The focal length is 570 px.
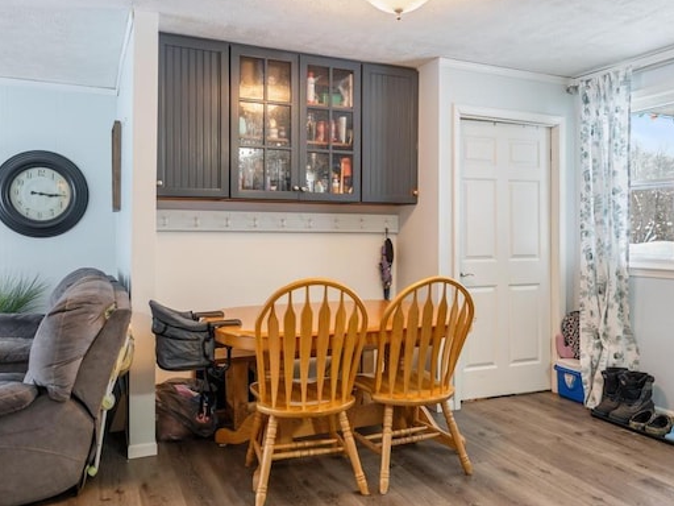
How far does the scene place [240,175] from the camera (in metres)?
3.55

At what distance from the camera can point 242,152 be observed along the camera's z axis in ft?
11.7

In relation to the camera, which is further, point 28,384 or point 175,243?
point 175,243

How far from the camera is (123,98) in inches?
149

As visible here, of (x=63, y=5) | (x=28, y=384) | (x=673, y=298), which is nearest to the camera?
(x=28, y=384)

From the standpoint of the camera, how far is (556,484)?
2638mm

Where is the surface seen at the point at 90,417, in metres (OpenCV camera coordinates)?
(-1.08, 0.72, 2.53)

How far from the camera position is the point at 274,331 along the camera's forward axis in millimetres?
2424

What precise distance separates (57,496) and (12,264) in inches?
92.8

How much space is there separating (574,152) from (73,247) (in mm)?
3890

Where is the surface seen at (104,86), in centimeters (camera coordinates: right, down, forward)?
(-181, -130, 453)

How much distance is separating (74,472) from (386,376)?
1493 mm

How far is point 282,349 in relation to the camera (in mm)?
2594

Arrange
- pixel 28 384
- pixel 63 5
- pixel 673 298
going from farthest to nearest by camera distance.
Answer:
pixel 673 298 → pixel 63 5 → pixel 28 384

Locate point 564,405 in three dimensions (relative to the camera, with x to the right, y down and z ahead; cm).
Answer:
(158, 106, 393)

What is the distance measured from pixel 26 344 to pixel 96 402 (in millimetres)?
938

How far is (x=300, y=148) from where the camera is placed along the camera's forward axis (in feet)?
12.2

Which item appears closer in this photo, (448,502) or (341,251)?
(448,502)

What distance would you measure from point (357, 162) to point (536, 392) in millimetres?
2167

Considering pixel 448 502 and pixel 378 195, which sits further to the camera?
pixel 378 195

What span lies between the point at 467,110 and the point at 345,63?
0.89 m

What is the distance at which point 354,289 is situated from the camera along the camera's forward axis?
4213 millimetres

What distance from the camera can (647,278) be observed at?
3.73 metres
